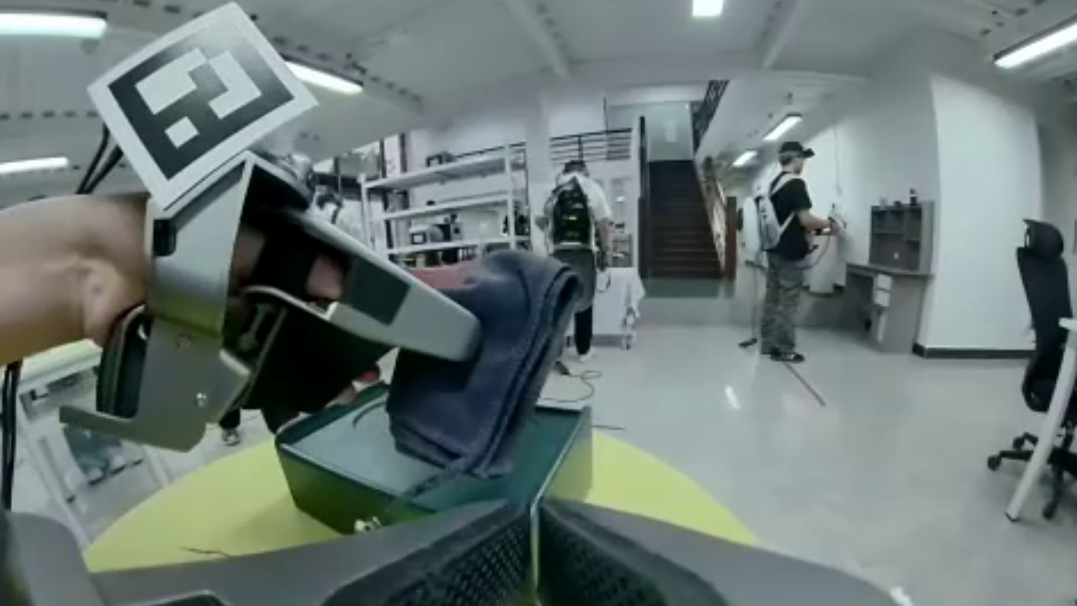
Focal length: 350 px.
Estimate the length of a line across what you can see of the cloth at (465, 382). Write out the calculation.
Physical size ≈ 12.3 cm
Edges: (432, 465), (518, 253)
Apparent size = sqrt((518 - 432)^2 + (465 - 253)^2) = 229 px
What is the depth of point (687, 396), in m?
2.022
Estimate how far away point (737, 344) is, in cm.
289.3
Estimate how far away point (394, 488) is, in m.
0.212
